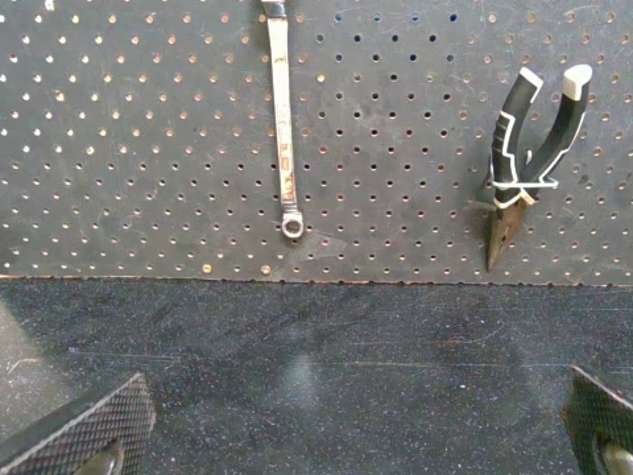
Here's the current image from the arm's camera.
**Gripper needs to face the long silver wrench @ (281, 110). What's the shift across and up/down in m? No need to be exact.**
0.06 meters to the left; 0.02 meters up

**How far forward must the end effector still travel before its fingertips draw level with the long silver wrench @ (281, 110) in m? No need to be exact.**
about 0.25 meters

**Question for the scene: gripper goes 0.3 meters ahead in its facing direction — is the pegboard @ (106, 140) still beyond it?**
no

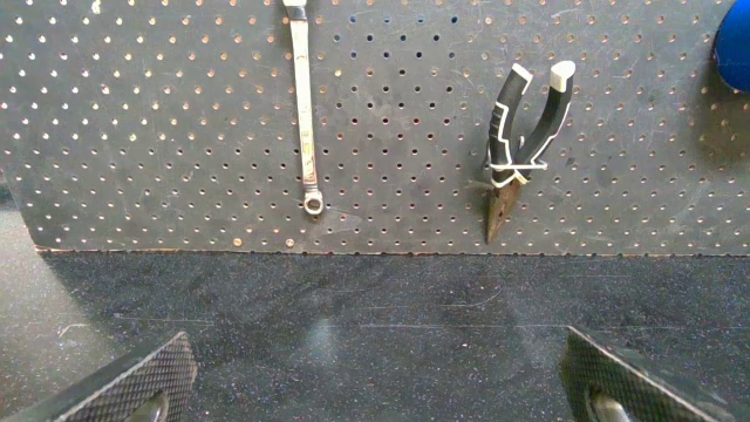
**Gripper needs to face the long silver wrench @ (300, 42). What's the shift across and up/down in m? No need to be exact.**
0.07 meters to the left; 0.06 meters up

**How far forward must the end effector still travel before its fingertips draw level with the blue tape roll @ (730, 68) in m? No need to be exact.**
about 0.25 meters

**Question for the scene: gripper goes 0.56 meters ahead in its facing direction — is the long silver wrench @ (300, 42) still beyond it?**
no

